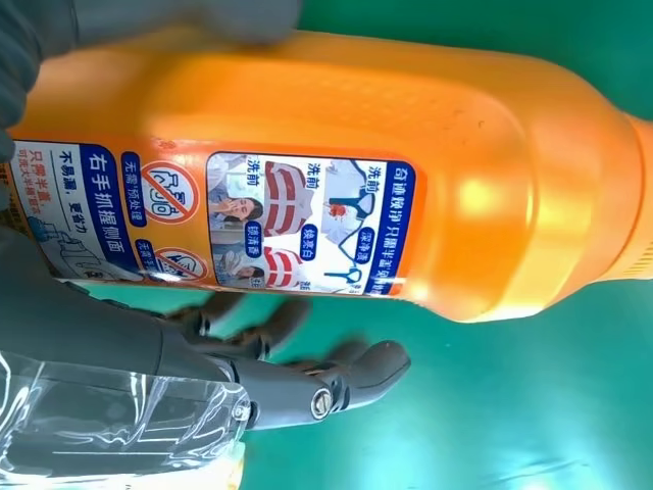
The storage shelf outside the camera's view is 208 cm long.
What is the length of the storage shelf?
The storage shelf is 208 cm long.

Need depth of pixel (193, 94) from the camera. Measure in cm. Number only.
9.9

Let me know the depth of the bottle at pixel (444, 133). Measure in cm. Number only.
10.5

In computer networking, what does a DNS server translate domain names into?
A DNS server translates domain names into IP addresses.

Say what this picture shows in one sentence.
An orange plastic bottle with Chinese writing on its label lies sideways in the view, with dark robotic fingers around it and a green surface behind.

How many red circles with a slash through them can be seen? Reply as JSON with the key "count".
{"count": 2}

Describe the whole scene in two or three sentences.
A large orange bottle stretches across the picture on its side, with blue and white printed panels showing shirts, people and Chinese text. Dark grey mechanical fingers are above and below it, and clear plastic wraps part of the hand at the lower left. The background is a shiny green surface.

